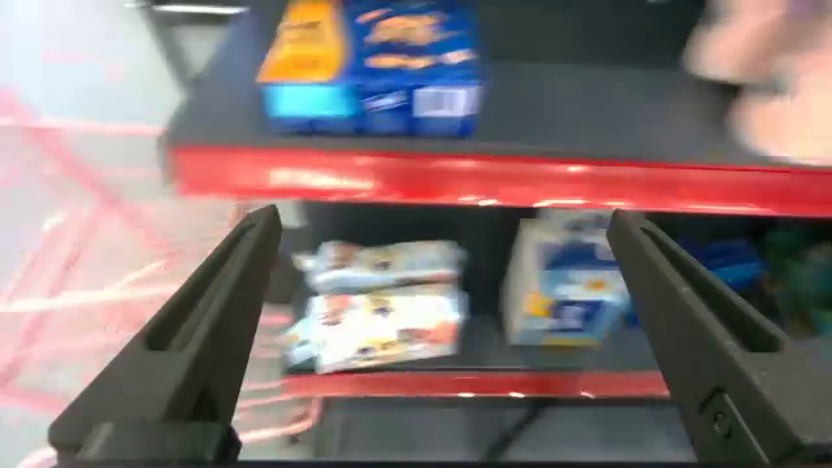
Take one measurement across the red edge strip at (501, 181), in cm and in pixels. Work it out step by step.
True span ≈ 3.8 cm
Endpoints: (501, 204), (502, 156)
Span in pixels = sqrt((502 - 501)^2 + (204 - 156)^2) = 48 px
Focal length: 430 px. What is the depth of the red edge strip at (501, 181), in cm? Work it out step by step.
Depth = focal length * true span / span in pixels = 430 * 3.8 / 48 = 34.0 cm
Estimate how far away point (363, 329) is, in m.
0.586
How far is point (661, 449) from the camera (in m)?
0.967
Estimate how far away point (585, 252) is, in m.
0.547
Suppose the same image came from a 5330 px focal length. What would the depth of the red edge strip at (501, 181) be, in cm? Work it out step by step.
Depth = focal length * true span / span in pixels = 5330 * 3.8 / 48 = 422.0 cm
